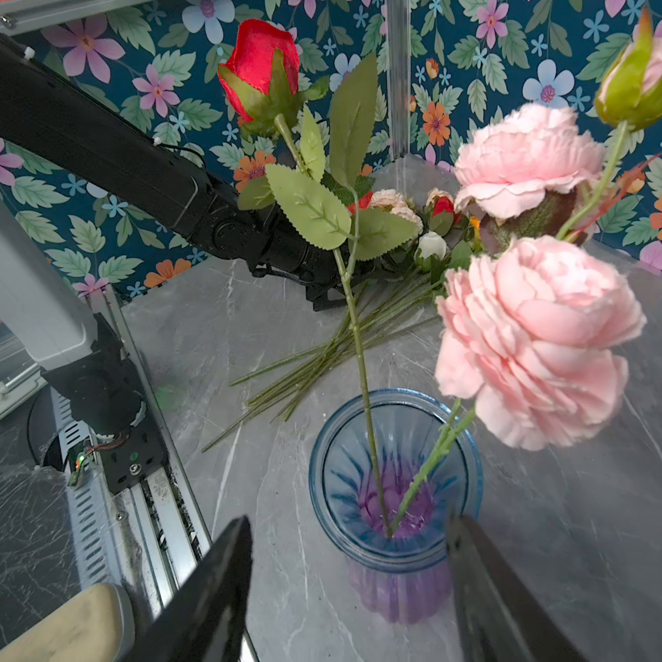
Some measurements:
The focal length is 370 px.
Do I correct left or right to get aligned with the heavy pink bloom near x=535, y=310?
=> right
How far would the fingers have to move in a straight line to touch the vase near x=399, y=573 in cm? Number only.
=> 11.6
How far forward until the jaws are level with the heavy pink bloom near x=535, y=310 in cm? Number only.
=> 4.9
